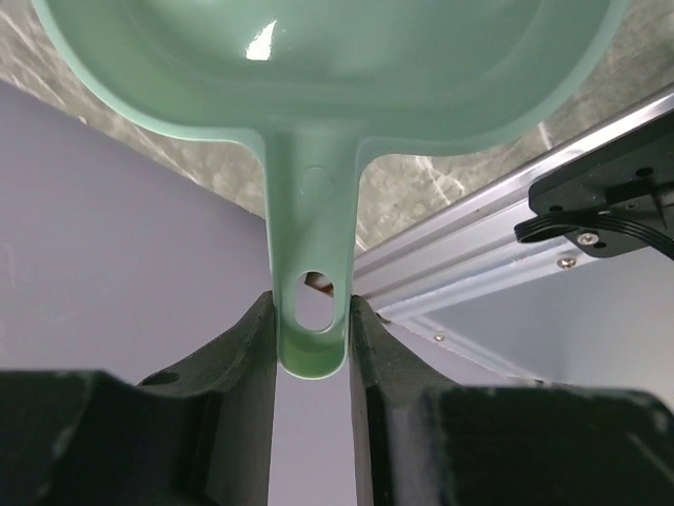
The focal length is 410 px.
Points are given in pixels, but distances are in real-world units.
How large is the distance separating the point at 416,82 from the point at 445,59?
0.01 meters

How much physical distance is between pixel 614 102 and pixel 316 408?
277mm

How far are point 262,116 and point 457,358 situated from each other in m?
0.38

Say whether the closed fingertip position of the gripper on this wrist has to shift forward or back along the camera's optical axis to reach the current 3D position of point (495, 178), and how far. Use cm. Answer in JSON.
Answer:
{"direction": "forward", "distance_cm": 6.6}

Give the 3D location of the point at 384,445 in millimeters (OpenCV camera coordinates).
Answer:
(6, 25, 54)

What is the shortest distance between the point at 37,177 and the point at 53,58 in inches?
3.37

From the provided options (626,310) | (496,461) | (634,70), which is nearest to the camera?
(496,461)

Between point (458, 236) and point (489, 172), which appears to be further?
point (458, 236)

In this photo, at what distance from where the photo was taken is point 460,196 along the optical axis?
0.23 m

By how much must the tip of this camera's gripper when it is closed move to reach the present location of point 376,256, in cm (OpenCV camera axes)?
(3.6, -1.7, 15.6)

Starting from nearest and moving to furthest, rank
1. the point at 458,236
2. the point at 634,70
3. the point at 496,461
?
1. the point at 496,461
2. the point at 634,70
3. the point at 458,236

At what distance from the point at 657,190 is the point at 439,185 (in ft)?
0.33

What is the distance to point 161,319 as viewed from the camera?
0.28 m

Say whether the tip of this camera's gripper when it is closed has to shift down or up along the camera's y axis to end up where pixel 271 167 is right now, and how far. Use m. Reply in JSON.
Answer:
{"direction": "up", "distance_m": 0.042}

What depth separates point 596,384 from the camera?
419mm

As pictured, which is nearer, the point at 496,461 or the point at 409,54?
the point at 496,461

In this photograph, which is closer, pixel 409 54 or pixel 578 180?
pixel 409 54

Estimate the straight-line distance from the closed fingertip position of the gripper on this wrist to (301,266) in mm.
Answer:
27

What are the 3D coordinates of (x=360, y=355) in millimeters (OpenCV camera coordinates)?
(6, 22, 93)

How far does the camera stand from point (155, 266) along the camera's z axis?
0.29 meters

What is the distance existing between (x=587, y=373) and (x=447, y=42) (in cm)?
39.7

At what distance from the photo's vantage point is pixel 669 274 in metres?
0.24

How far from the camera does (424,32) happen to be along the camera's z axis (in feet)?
0.37

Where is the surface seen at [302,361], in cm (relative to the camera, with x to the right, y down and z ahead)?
(-1.1, 3.5, 13.8)

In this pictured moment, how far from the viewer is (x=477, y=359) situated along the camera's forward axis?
0.43 meters

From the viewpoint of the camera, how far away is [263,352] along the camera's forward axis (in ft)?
0.32

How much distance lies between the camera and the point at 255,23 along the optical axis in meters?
0.12
